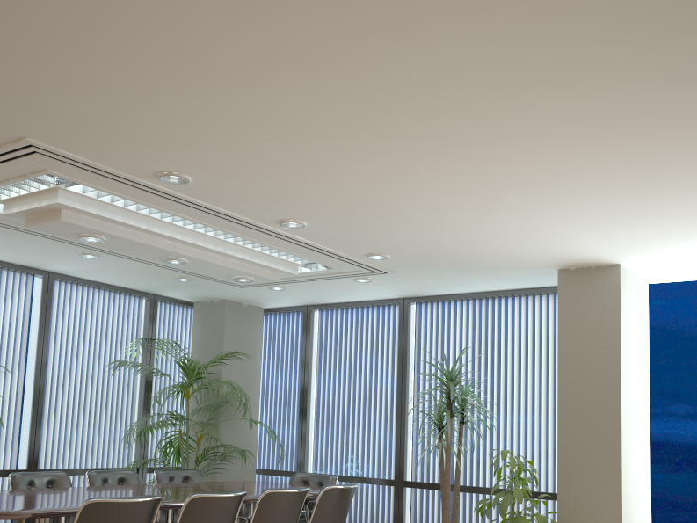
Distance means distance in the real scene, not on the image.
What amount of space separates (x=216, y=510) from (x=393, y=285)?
401cm

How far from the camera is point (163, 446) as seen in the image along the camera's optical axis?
1011 centimetres

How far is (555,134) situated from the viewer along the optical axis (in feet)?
14.6

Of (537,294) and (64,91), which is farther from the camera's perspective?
(537,294)

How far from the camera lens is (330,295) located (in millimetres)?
9808

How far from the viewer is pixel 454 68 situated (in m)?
3.71

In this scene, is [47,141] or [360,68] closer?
[360,68]

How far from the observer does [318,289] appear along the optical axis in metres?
9.41

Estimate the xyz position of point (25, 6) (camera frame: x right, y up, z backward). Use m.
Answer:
(-1.34, 1.05, -3.26)

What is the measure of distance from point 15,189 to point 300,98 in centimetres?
292

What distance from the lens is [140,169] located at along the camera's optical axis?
523cm

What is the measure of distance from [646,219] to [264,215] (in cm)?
295

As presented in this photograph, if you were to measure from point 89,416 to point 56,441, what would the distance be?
0.56 metres

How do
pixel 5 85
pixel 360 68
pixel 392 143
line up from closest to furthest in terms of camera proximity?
1. pixel 360 68
2. pixel 5 85
3. pixel 392 143

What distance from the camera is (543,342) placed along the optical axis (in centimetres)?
879

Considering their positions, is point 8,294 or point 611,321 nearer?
point 611,321

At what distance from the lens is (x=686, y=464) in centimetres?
3086

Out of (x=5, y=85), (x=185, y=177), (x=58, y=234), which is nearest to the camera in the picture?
(x=5, y=85)

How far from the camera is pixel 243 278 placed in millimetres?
7790

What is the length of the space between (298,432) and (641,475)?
14.5 ft

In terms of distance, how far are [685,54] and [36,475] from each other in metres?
6.22

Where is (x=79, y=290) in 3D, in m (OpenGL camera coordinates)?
(-3.27, -0.35, -9.29)

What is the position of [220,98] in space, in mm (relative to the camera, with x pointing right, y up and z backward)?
(-670, 841, -4099)
